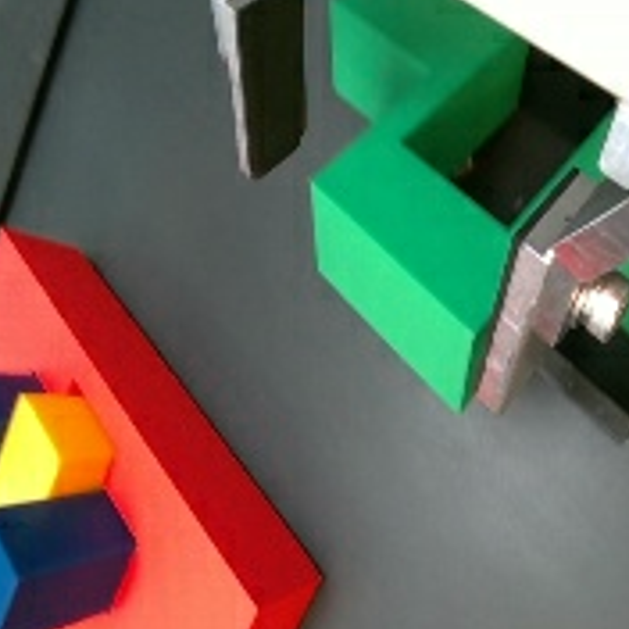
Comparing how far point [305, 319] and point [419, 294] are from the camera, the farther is point [305, 319].
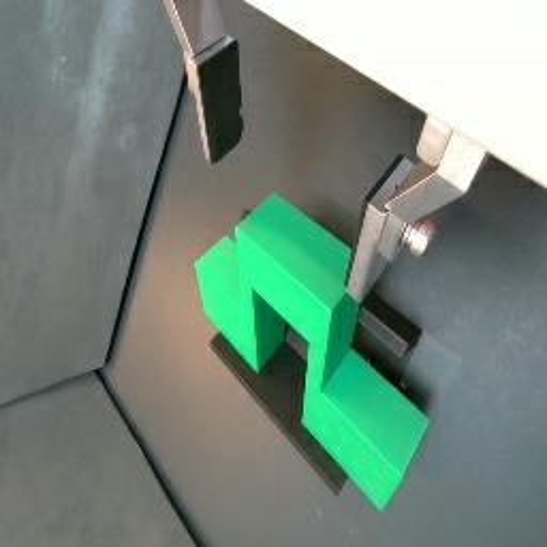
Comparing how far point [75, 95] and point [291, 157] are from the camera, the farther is point [75, 95].
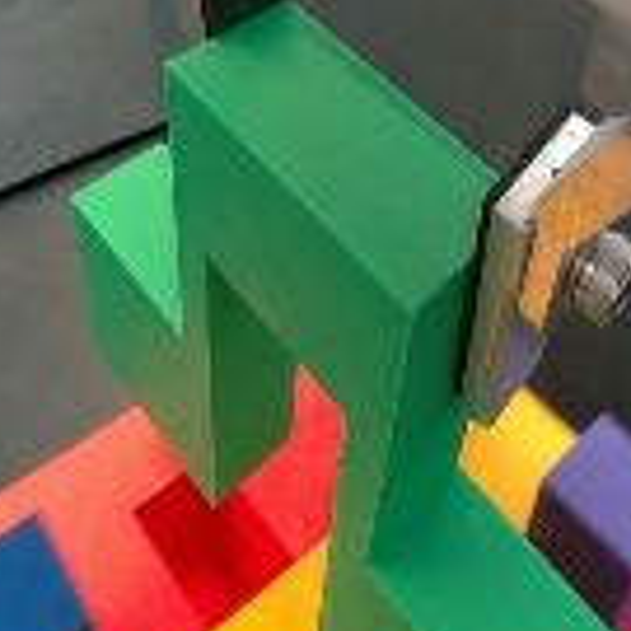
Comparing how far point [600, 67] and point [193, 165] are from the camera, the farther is point [193, 165].
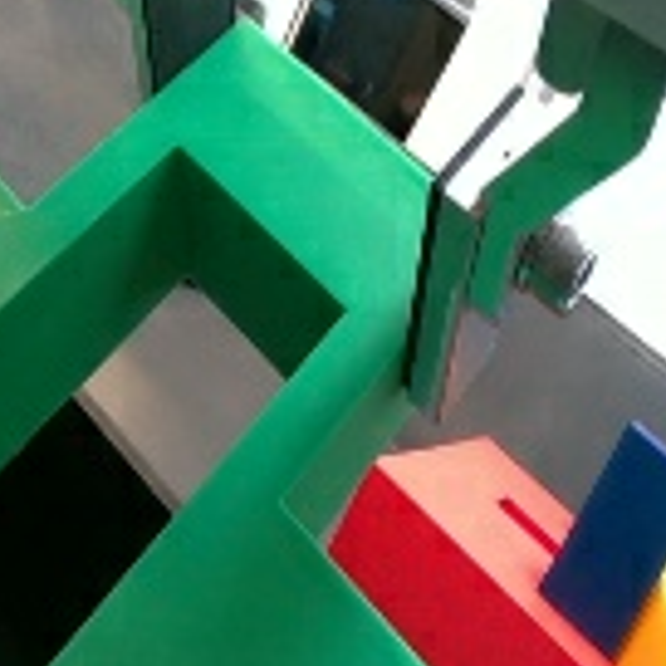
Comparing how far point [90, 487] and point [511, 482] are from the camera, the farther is point [511, 482].
